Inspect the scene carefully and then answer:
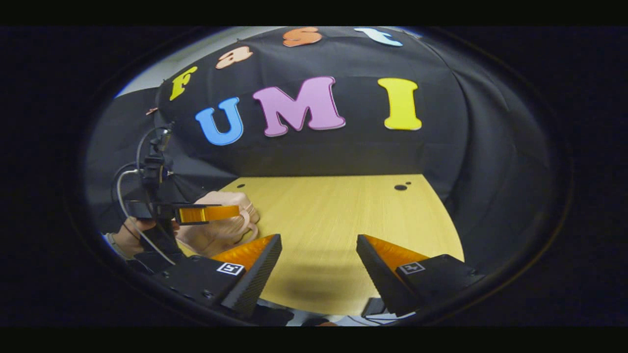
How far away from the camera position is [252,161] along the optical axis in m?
0.79

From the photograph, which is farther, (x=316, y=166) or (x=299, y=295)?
(x=316, y=166)

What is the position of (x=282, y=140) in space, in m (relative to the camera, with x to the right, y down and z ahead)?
(-0.154, -0.260, 0.673)

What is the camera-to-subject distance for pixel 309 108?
1.760 feet

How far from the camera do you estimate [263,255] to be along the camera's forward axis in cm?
10.1

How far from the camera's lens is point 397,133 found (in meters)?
0.53

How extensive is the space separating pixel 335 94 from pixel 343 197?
486 mm

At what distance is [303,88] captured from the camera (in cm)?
47.0

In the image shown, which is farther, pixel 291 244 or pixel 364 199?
pixel 364 199

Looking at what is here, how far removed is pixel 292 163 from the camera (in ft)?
2.49

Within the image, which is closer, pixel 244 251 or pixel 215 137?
pixel 244 251

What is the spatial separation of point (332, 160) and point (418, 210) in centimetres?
46.5

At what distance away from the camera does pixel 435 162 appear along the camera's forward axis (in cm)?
54.3

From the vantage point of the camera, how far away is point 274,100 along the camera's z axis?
52.4 centimetres

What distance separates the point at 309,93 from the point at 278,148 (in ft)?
1.15

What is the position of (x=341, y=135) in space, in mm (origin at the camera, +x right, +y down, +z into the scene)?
(119, -260, 601)

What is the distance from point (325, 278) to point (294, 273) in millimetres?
78

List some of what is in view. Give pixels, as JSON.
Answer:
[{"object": "suitcase", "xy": [221, 230]}]
